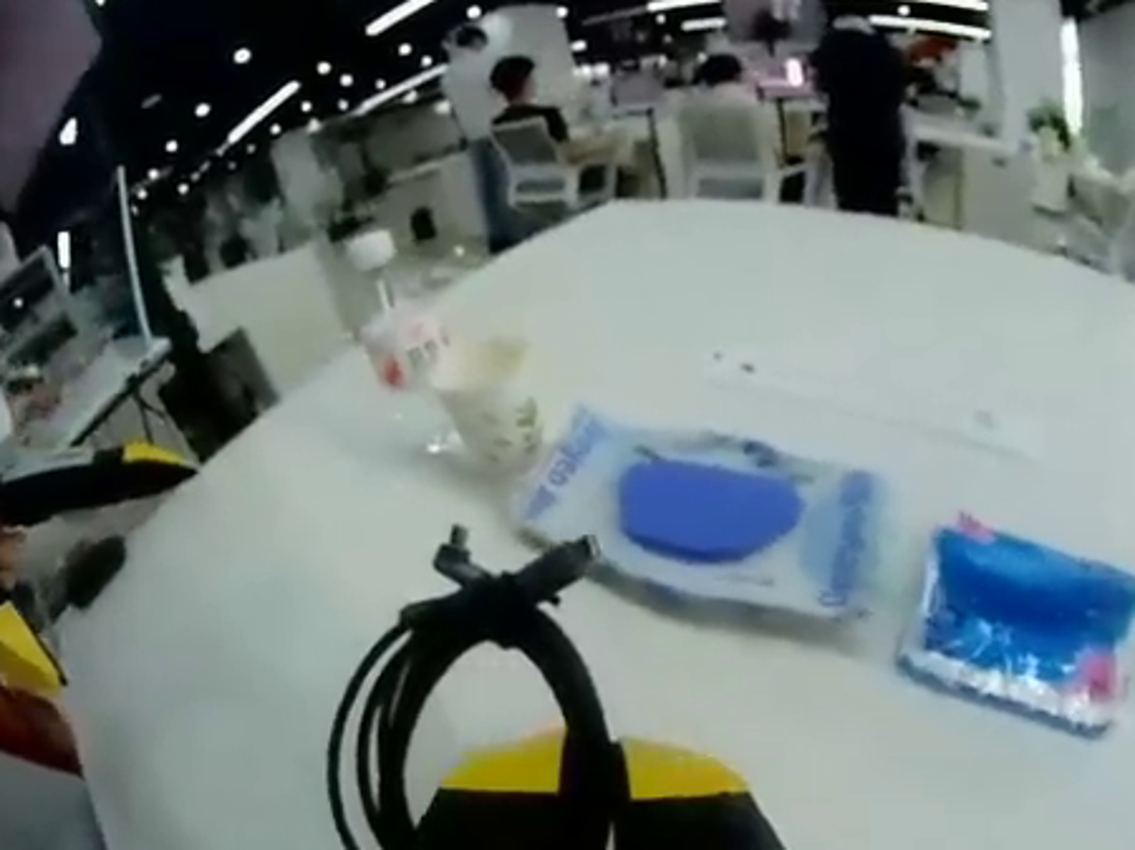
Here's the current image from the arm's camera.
Does a 10cm opening suffice to grasp the paper cup at (477,377) across its width? Return a boolean. -> true
